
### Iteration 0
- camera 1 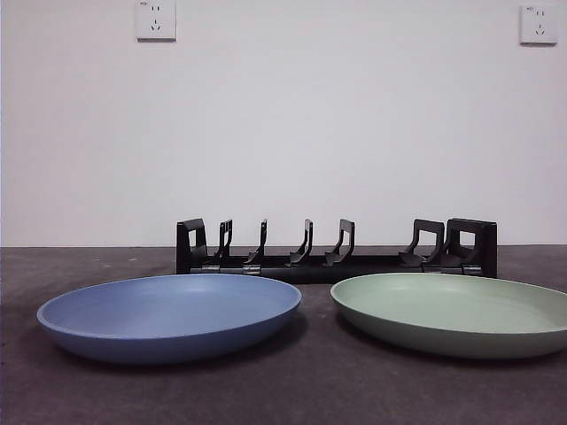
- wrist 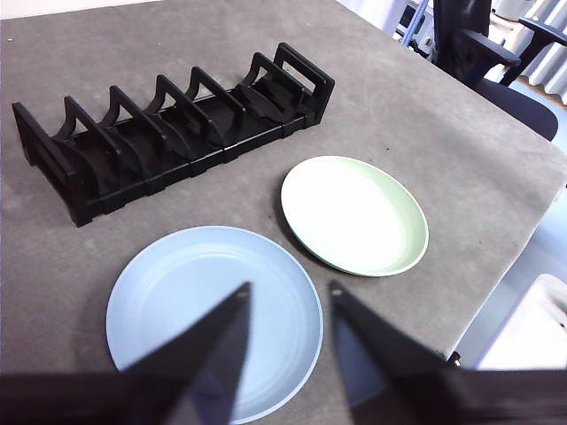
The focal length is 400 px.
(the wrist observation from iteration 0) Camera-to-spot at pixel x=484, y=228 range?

597 millimeters.

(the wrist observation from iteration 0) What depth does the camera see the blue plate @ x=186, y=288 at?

409 millimeters.


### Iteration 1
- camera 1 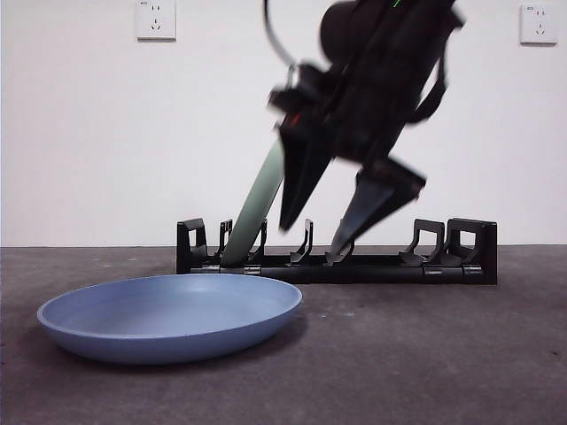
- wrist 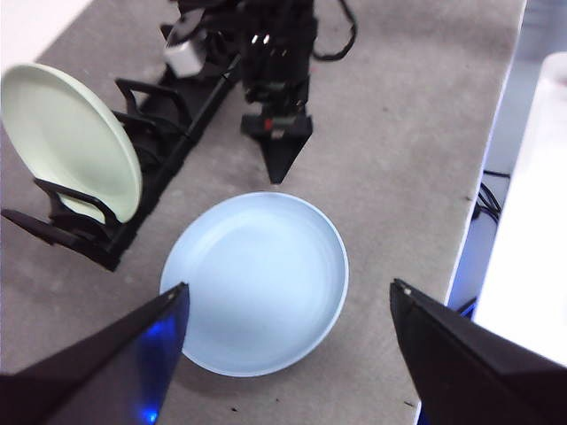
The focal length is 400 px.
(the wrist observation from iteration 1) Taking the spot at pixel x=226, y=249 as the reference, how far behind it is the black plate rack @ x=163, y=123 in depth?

80 millimeters.

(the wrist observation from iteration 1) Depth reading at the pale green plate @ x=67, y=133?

469 millimeters.


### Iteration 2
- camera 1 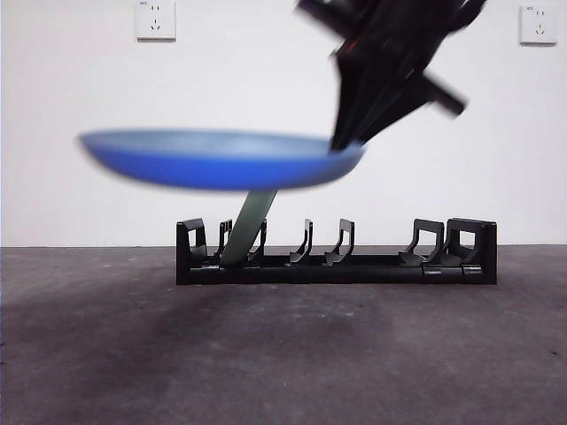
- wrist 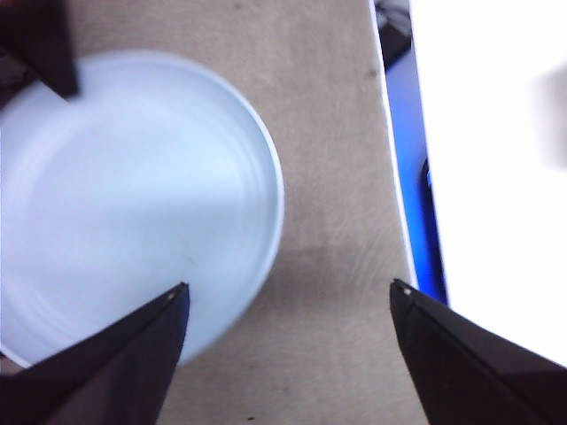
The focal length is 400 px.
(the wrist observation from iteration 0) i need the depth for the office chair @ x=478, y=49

1333 millimeters.

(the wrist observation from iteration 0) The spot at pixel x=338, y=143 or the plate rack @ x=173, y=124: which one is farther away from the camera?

The spot at pixel x=338, y=143.

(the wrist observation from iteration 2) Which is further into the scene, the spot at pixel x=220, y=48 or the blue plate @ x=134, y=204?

The spot at pixel x=220, y=48.

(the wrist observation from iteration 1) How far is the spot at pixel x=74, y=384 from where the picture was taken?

73 millimeters.

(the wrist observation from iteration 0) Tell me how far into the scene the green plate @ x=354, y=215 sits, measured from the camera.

543 millimeters.

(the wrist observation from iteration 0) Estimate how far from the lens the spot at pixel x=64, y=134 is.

464 millimeters.

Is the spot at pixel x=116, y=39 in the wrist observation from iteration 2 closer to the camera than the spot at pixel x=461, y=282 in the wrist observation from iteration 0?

Yes.

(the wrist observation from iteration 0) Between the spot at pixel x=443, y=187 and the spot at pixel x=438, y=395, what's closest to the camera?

The spot at pixel x=438, y=395.

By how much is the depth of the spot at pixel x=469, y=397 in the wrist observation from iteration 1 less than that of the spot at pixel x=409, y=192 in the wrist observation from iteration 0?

522 millimeters.

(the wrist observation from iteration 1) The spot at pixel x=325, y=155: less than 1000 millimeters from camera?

Yes.

